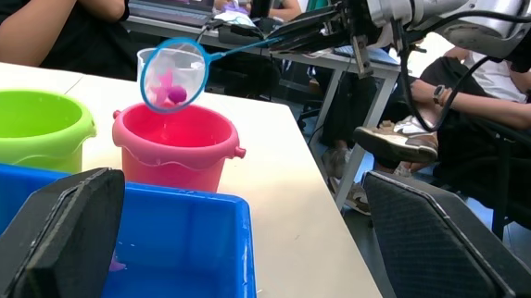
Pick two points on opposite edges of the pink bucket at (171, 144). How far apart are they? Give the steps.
True size ≈ 11.6 cm
Endpoints: (113, 137), (244, 153)
Size in the image = √((244 − 113)² + (153 − 137)²) = 132 px
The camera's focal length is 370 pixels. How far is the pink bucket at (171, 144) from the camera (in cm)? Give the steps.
Distance from the camera = focal length × true size / size in the image = 370 × 11.6 / 132 = 32.5 cm
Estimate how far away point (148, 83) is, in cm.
34.0
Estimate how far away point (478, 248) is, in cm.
6.2
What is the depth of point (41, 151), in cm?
27.7
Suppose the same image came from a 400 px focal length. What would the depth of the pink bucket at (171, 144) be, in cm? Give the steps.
Distance from the camera = focal length × true size / size in the image = 400 × 11.6 / 132 = 35.2 cm
